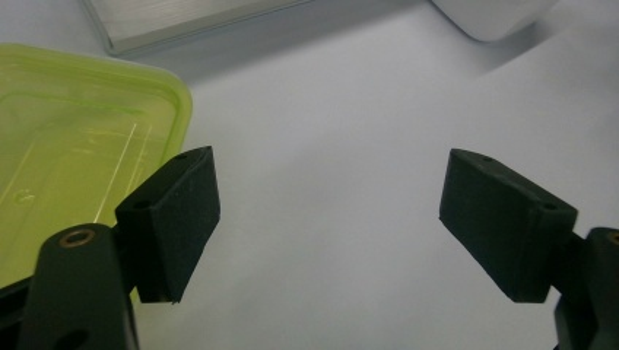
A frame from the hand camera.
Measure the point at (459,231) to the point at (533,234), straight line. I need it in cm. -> 2.6
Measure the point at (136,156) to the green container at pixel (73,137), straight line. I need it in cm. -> 3.8
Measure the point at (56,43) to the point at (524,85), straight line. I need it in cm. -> 37.5
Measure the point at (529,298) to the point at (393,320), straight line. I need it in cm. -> 11.4
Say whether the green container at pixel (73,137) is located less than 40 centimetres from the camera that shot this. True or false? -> true
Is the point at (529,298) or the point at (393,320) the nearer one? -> point at (529,298)
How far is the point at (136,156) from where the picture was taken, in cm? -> 19.1
